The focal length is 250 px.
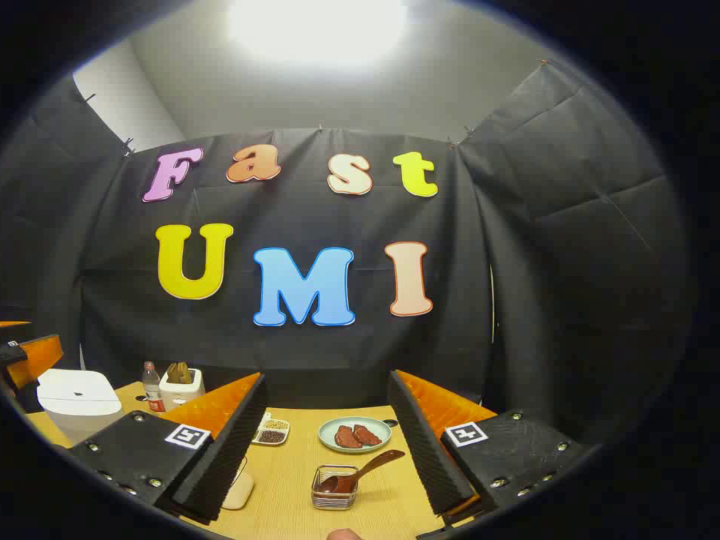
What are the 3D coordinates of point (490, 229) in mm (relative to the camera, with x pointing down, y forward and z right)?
(-195, 931, 570)

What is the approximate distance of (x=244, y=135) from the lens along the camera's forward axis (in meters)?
0.926

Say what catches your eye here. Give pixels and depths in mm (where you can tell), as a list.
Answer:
- wooden spoon (363, 471)
- pale wooden desk (295, 480)
- pale green plate (355, 435): 506 mm
- chopstick holder (334, 491)

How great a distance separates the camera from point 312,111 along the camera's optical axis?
1.792m

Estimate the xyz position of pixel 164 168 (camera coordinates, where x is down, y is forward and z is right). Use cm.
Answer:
(-55.9, 75.7, -88.9)

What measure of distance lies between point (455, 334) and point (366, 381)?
1.248 feet

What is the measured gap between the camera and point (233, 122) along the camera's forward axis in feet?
6.056

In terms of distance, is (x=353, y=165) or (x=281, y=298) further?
(x=353, y=165)

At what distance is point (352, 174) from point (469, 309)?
0.782 metres

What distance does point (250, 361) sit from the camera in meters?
0.718

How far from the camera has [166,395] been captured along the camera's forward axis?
16.02 inches

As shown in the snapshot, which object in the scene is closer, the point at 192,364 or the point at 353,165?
the point at 192,364

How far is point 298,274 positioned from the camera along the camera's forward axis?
824 millimetres

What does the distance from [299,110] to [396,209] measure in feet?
5.861

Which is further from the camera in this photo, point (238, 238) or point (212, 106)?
point (212, 106)

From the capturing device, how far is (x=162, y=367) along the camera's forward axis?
0.626 m

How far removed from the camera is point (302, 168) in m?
0.932

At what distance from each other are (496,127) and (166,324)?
1785 mm
